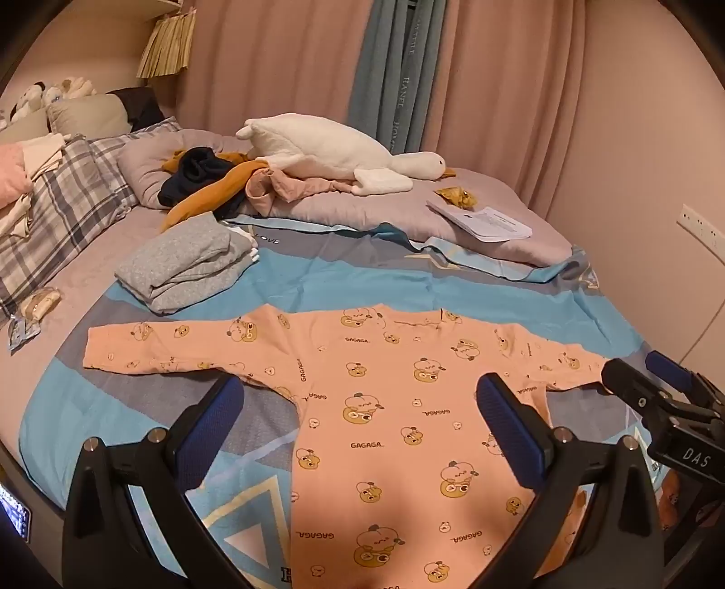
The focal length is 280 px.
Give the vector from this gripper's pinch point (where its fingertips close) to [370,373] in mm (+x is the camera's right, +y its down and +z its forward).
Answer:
(10, 66, 225)

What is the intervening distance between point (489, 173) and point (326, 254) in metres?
1.242

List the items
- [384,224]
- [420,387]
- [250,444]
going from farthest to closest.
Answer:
[384,224], [420,387], [250,444]

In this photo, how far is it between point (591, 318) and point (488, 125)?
116.1 centimetres

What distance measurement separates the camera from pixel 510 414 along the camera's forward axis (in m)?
0.078

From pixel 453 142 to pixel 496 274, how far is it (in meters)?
0.987

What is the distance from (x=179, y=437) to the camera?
6.2 cm

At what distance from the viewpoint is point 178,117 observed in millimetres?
1105

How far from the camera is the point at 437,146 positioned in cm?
126.6

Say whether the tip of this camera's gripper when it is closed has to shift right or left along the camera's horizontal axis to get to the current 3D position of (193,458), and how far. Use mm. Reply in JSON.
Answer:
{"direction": "left", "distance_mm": 52}

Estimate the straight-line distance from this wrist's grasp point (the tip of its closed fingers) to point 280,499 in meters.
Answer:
0.191

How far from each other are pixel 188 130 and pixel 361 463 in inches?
49.08

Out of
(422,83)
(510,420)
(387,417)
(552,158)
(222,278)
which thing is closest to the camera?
(510,420)

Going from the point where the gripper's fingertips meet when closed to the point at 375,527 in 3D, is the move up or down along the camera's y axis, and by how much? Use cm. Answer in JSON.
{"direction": "down", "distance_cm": 18.2}

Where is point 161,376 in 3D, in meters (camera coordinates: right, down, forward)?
(-0.262, 0.104, 0.279)

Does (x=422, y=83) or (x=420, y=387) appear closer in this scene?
(x=420, y=387)

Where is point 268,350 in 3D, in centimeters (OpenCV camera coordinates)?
(-12.5, 7.1, 34.9)

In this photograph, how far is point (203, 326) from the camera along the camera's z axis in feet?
1.195

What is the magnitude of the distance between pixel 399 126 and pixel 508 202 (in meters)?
0.652

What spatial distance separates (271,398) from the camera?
299mm

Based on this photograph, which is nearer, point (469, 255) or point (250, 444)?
point (250, 444)

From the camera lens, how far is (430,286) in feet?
1.777

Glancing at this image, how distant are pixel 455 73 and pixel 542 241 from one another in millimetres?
1003

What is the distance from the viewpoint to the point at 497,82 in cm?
101.2

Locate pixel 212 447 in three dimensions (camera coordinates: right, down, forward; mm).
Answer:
(-52, 52, 76)

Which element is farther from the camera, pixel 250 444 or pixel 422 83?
pixel 422 83

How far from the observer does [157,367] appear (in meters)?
0.274
